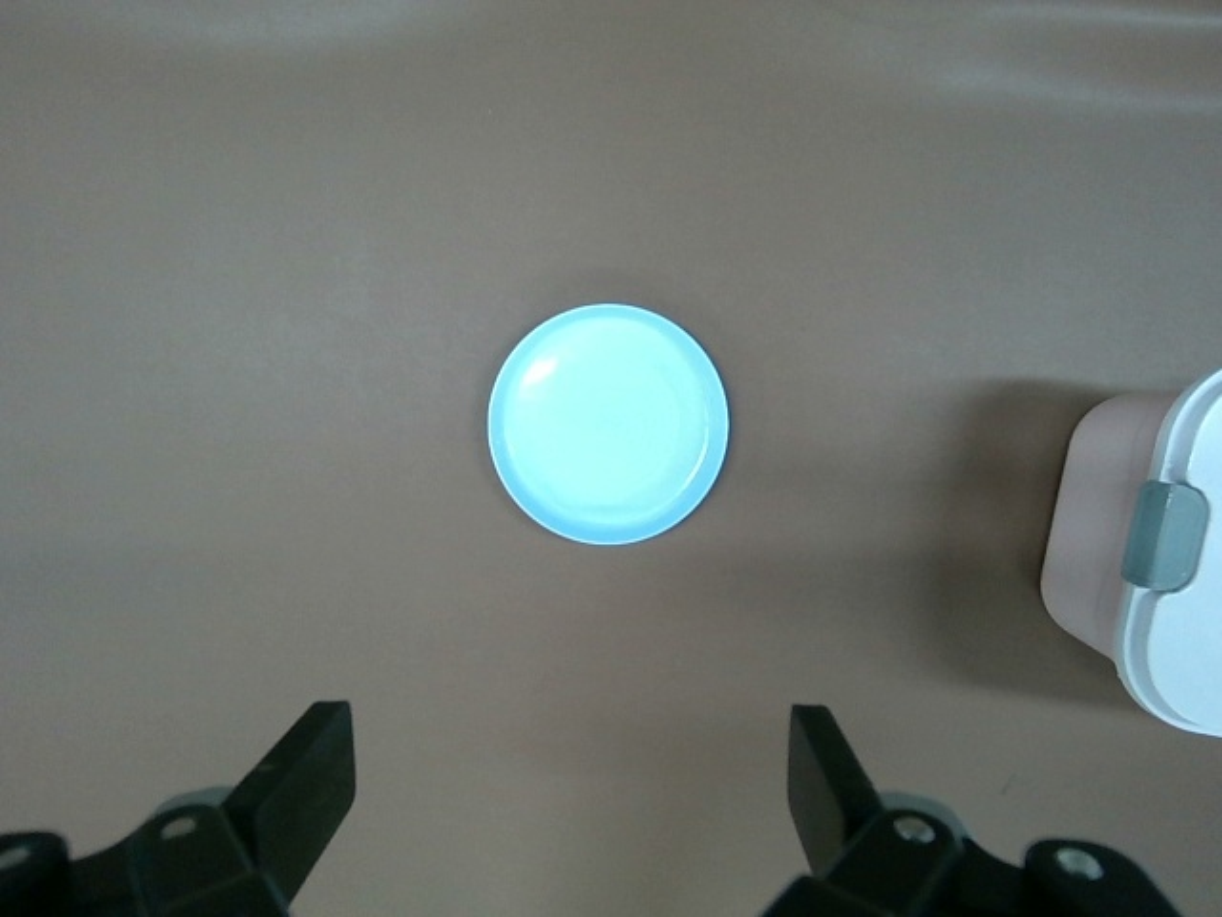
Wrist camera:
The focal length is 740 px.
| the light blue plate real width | 0.188 meters. |
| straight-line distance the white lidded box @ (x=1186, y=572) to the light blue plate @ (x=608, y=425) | 0.391 meters. |
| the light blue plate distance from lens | 0.586 meters. |
